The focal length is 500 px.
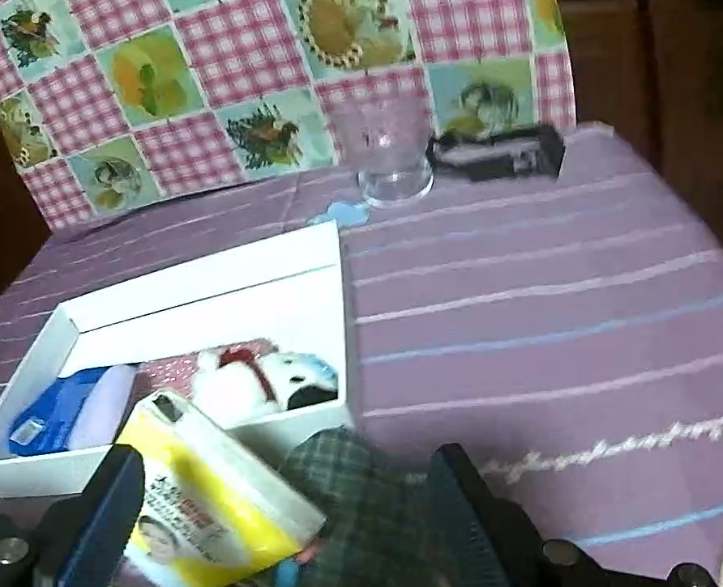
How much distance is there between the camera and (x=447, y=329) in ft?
1.01

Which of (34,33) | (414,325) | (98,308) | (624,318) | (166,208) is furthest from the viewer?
(166,208)

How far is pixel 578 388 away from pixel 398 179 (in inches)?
10.66

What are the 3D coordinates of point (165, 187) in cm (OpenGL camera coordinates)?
(-26.3, 14.9, -63.4)

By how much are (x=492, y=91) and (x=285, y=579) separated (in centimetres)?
51.8

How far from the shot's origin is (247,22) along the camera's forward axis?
465mm

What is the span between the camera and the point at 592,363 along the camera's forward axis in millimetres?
252

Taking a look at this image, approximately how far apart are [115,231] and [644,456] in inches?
26.46

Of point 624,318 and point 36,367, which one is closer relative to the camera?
point 624,318

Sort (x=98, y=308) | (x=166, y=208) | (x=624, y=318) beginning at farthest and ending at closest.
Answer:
(x=166, y=208)
(x=98, y=308)
(x=624, y=318)

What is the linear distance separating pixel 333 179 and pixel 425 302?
0.887 ft

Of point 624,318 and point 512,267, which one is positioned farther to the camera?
point 512,267

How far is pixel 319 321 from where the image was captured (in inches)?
13.57

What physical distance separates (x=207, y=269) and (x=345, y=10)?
301 millimetres

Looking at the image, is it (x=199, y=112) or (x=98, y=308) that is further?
(x=199, y=112)

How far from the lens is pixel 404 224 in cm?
43.2

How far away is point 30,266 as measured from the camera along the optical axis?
661 mm

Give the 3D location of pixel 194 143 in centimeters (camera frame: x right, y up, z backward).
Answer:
(-20.5, 19.3, -58.5)

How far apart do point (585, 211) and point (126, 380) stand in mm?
359

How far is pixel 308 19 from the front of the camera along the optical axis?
0.46m

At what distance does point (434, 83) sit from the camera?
0.52m

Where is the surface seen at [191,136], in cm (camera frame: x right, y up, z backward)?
(-20.7, 20.1, -57.8)

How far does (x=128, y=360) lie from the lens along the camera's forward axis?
36.3 centimetres
